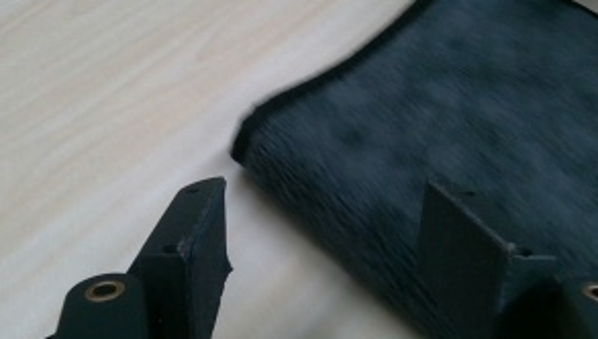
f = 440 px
### Depth estimate for the dark cloth near <550, 141>, please. Round it. Don't use digits.
Eighteen centimetres

### how much further back is point <262, 264> compared to point <209, 203>
Round it. Don't use digits.
Six centimetres

### Please give distance of point <262, 264> from the dark cloth near <550, 141>. Round it. Don't use digits.
Thirteen centimetres

